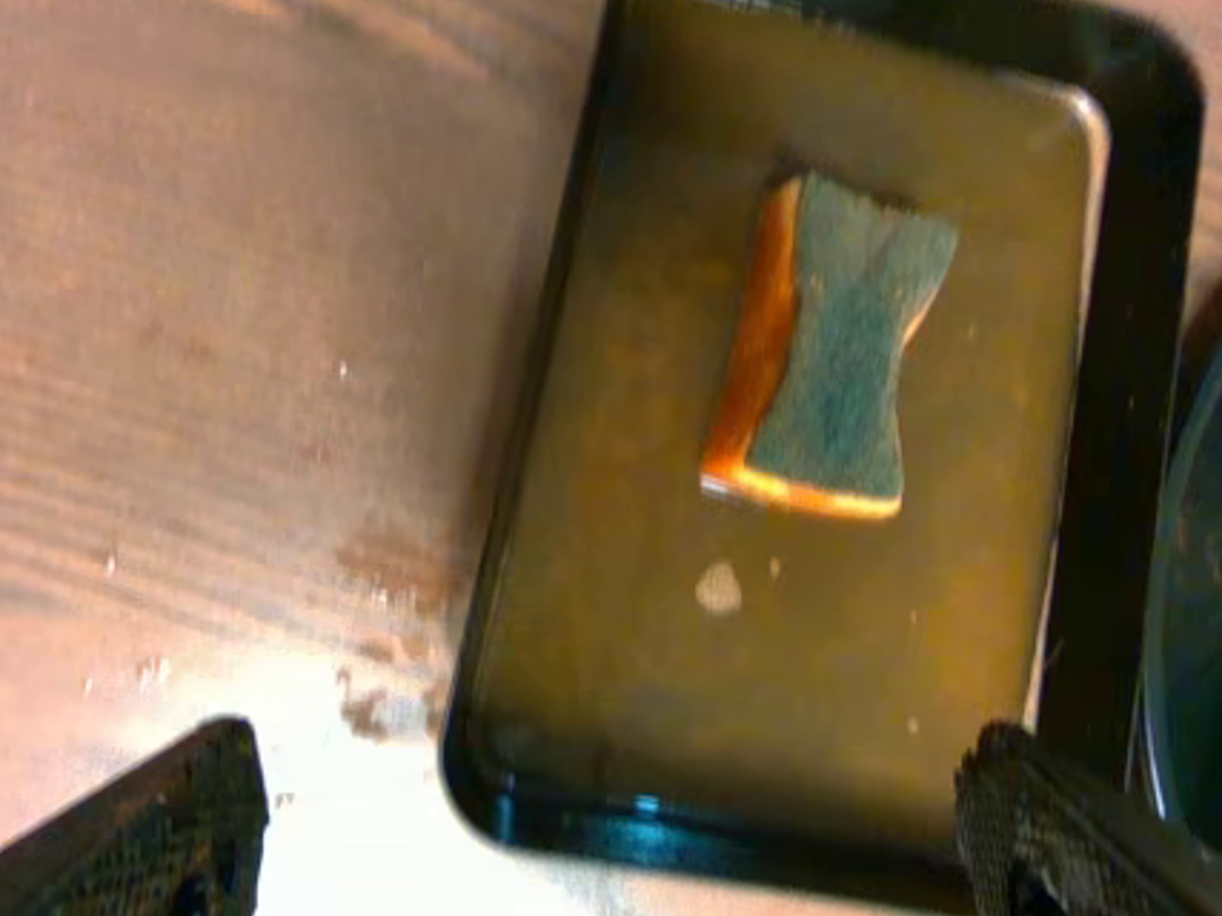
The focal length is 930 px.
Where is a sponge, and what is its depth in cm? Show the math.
Location: (851, 256)
Edge pixels: (795, 508), (869, 199)
Size in the image = √((869 - 795)² + (508 - 199)²) = 318 px
Real size ≈ 9.3 cm
Distance from the camera = focal length · real size / size in the image = 930 · 9.3 / 318 = 27.2 cm
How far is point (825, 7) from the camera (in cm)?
30.1
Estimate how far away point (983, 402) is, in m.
0.303
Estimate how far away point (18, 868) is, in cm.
6.2
